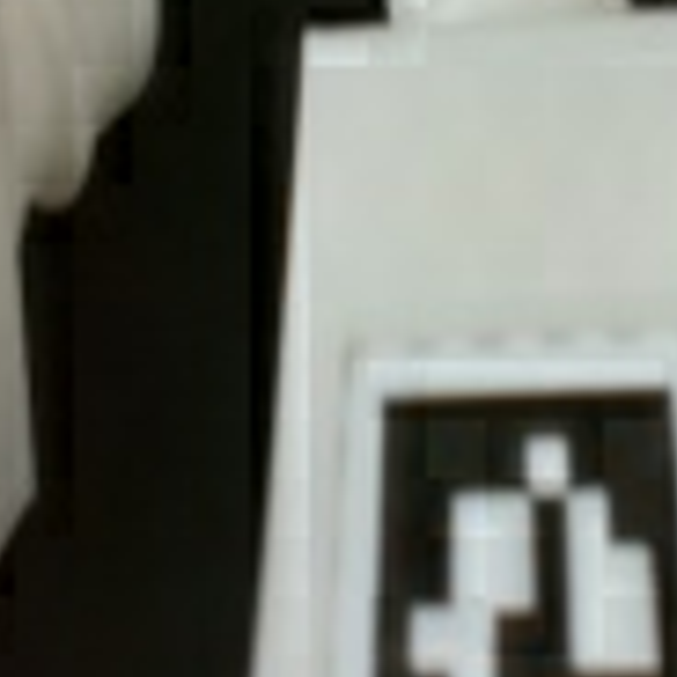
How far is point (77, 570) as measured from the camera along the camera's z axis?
119mm

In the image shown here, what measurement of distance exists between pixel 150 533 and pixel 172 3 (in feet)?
0.154

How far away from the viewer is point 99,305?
0.432 feet

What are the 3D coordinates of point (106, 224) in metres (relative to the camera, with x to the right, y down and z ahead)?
(-0.027, -0.007, 0.136)

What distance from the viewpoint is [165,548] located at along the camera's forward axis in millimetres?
118

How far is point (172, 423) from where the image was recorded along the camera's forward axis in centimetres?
12.4

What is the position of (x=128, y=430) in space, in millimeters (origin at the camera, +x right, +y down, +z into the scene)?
(-22, 5, 125)

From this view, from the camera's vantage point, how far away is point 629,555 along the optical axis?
0.203 feet

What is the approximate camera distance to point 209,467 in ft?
0.400

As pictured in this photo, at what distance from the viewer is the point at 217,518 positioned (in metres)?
0.119

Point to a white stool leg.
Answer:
[526, 437]

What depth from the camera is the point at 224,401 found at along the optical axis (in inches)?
4.91
